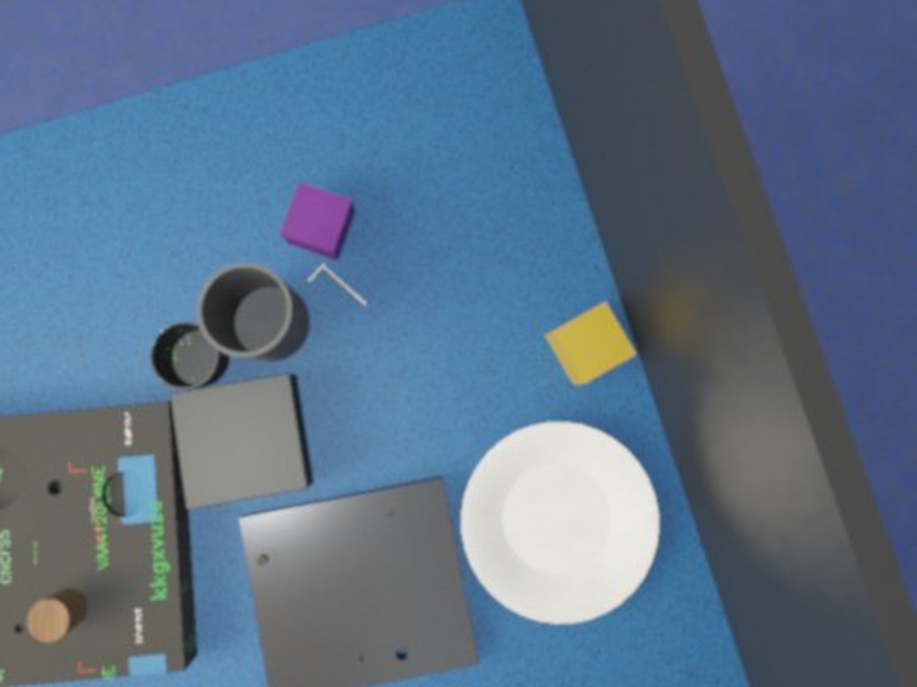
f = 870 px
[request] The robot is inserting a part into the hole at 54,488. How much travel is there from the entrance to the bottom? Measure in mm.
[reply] 20 mm
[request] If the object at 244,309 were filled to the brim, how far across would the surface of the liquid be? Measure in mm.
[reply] 63 mm
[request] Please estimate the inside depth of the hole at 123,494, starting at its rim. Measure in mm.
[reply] 11 mm
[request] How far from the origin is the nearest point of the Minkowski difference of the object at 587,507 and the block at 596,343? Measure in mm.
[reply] 33 mm
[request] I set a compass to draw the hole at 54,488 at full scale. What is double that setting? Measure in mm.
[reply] 12 mm
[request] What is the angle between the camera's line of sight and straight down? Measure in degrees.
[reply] 4°
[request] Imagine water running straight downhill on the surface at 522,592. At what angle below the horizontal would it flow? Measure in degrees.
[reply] 31°
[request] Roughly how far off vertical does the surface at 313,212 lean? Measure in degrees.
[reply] 90°
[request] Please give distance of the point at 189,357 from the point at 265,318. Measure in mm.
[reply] 73 mm
